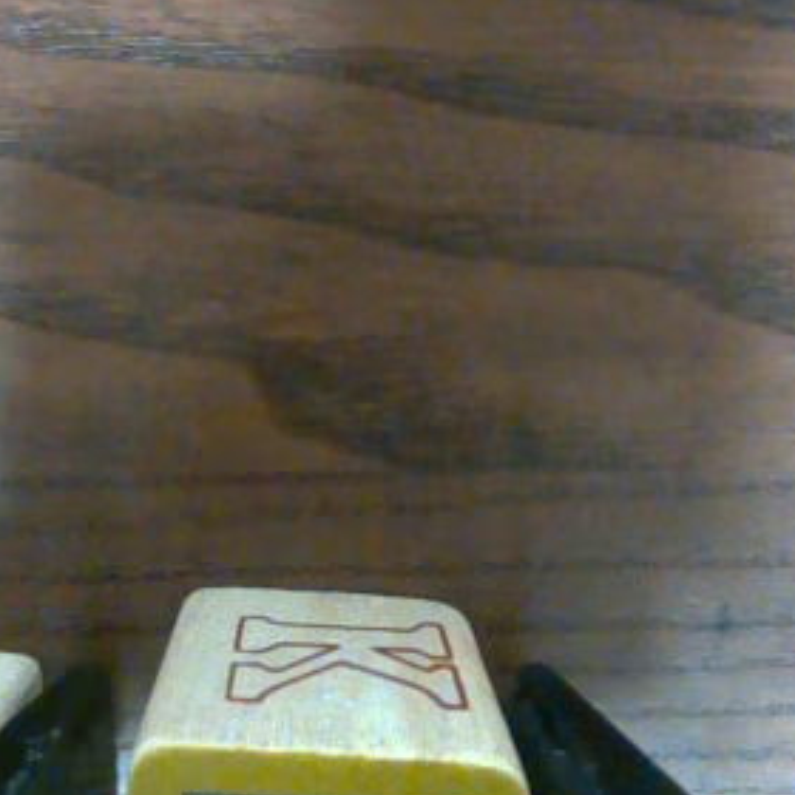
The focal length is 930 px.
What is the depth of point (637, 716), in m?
0.098
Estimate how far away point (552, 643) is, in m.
0.097
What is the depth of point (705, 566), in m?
0.095
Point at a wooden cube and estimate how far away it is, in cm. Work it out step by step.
Pixel: (327, 785)
Opposite edges: (137, 746), (512, 746)
Size in pixels = 512 - 137 = 375 px
True size ~ 2.9 cm
Depth = focal length * true size / size in pixels = 930 * 2.9 / 375 = 7.2 cm
